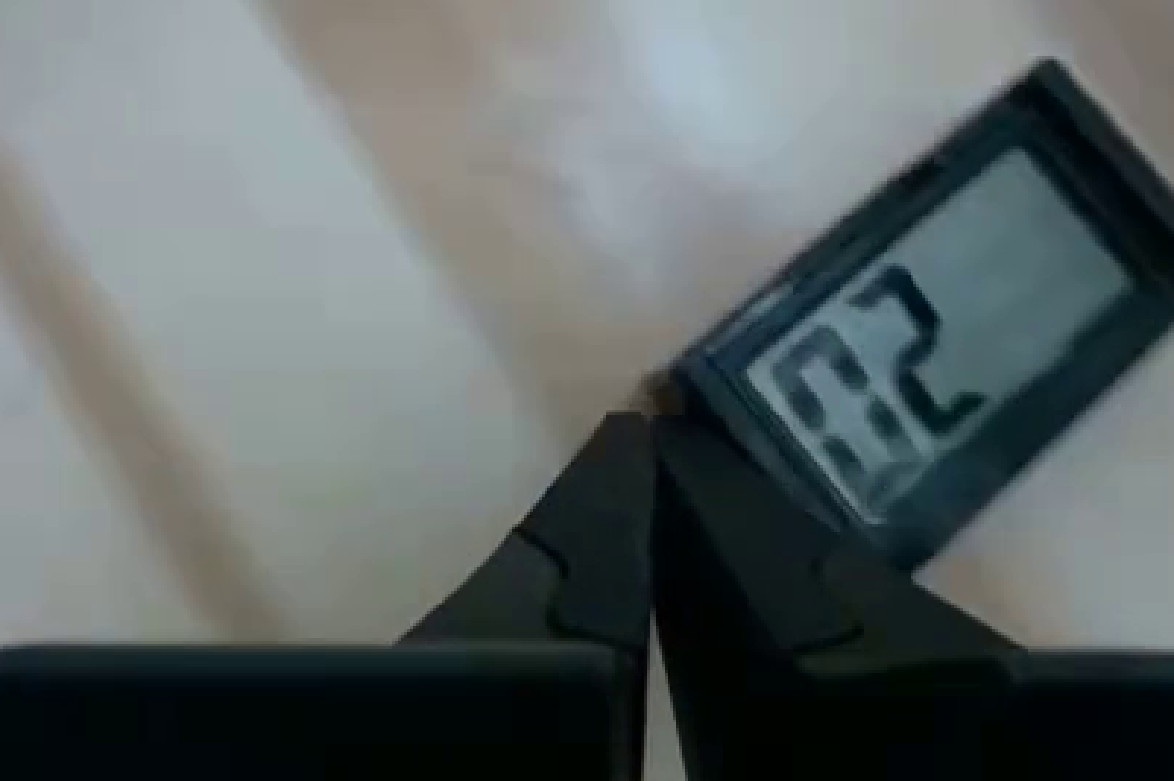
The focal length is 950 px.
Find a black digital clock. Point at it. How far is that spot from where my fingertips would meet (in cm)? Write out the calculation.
Where the fingertips would meet: pixel (649, 453), depth ≈ 10.9 cm
Black digital clock: pixel (926, 346), depth ≈ 11.0 cm
Ahead = object depth - fingertip depth = 11.0 - 10.9 = 0.1 cm
Right of the fingertips ≈ 3.2 cm
Down from the fingertips ≈ -1.2 cm
Distance = √(ahead² + right² + down²) = √(0.1² + 3.2² + (-1.2)²) = 3.4 cm
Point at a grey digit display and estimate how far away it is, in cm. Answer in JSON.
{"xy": [888, 422], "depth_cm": 10.8}
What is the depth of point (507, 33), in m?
0.125
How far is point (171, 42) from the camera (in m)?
0.119
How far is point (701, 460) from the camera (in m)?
0.091
